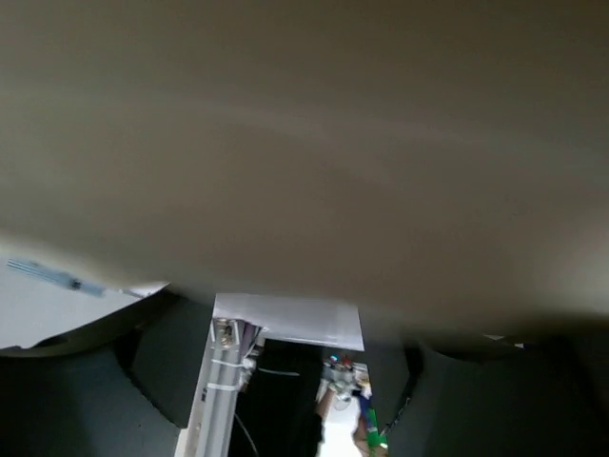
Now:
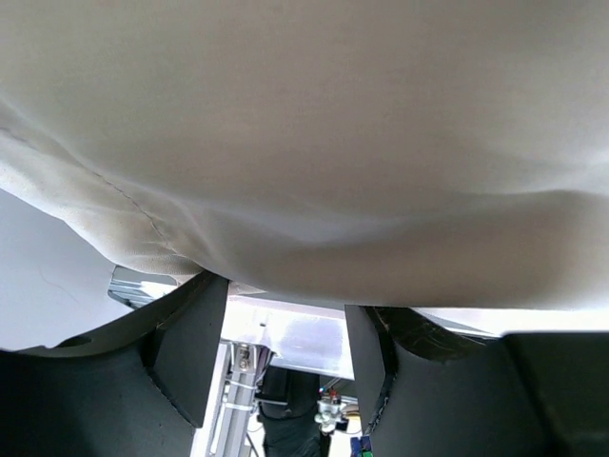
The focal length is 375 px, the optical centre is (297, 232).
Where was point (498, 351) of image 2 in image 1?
on the gripper
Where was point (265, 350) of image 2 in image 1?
[250, 326]
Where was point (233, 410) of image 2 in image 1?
[217, 391]
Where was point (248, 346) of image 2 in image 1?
[228, 320]
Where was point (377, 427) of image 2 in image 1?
on the gripper
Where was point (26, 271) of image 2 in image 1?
out of view
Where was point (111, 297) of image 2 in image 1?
[17, 271]
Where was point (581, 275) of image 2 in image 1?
out of view
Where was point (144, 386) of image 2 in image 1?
on the gripper
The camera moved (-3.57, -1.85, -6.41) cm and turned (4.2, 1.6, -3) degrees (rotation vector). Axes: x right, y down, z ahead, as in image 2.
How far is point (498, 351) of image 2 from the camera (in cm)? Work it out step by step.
In image 1: it moves with the camera, so can't triangulate
Estimated depth ≈ 3.9 cm
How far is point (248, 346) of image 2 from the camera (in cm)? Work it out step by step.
In image 1: (228, 320)
Lens distortion: small
Without the rotation = (228, 320) rotated by (-4.2, -1.6, 3) degrees = (210, 346)
Parallax in x = 210 - 248 = -38 px
Pixels from centre = 210 - 297 = -87 px
Depth = (focal length * move right - pixels from centre * move ahead) / parallax = (375 * (-3.57) - (-87) * (-6.41)) / (-38) = (-1338.75 - 557.67) / (-38) = -1896.42 / (-38) = 49.9 cm
